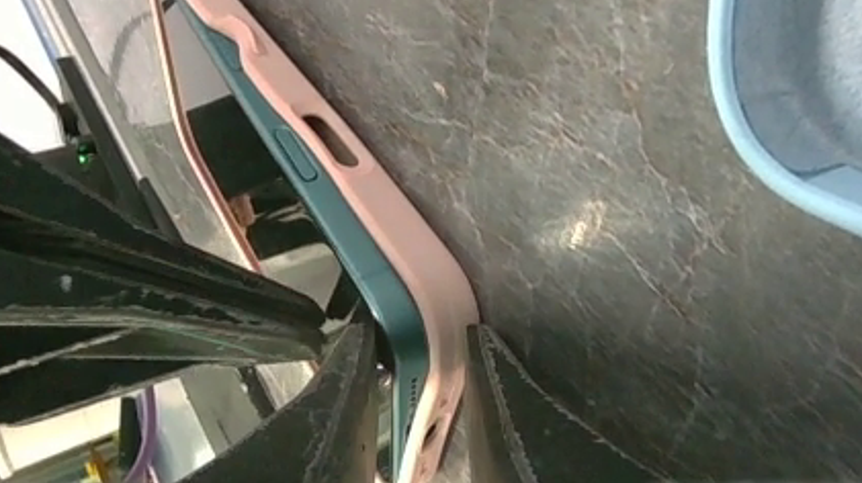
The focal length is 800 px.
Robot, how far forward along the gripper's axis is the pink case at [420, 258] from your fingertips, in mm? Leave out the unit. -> 13
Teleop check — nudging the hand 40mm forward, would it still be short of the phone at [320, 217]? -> no
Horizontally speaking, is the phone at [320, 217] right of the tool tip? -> no
